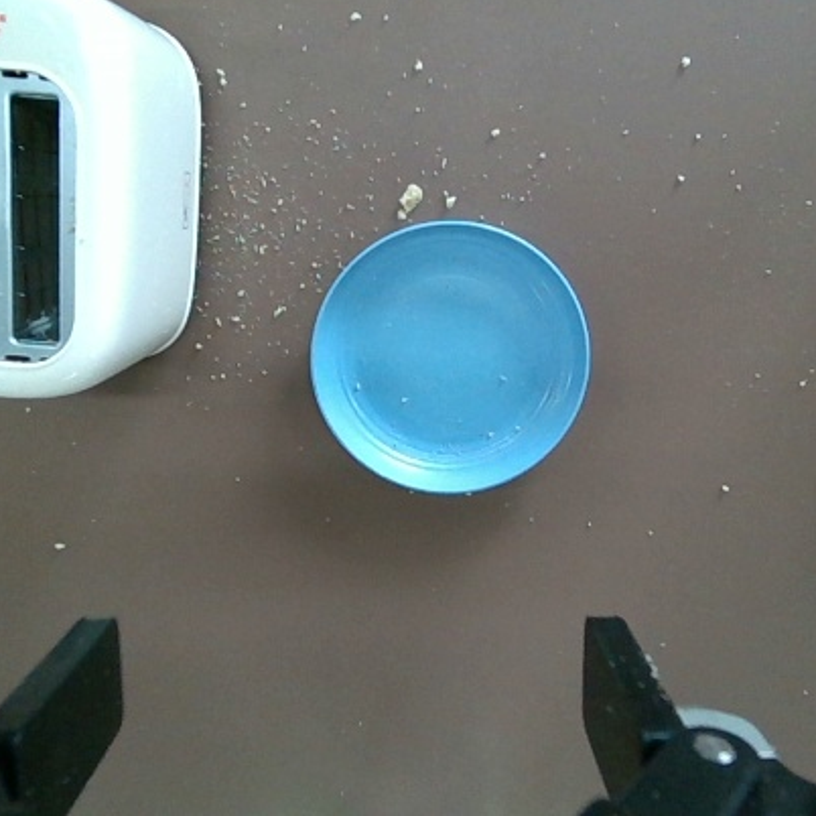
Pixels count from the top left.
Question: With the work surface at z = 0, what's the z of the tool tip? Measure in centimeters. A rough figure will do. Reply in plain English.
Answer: To bring its tips level with the work surface, the hand must descend 42 centimetres.

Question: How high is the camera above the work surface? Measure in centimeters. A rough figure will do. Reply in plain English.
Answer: The lens's height over the work surface is 57 centimetres.

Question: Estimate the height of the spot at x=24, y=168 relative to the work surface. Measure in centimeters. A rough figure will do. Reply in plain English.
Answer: Relative to the work surface, the height of the spot at x=24, y=168 is 15 centimetres.

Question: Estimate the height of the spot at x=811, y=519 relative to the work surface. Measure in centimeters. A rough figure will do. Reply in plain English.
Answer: The spot at x=811, y=519 is 0 centimetres above the work surface.

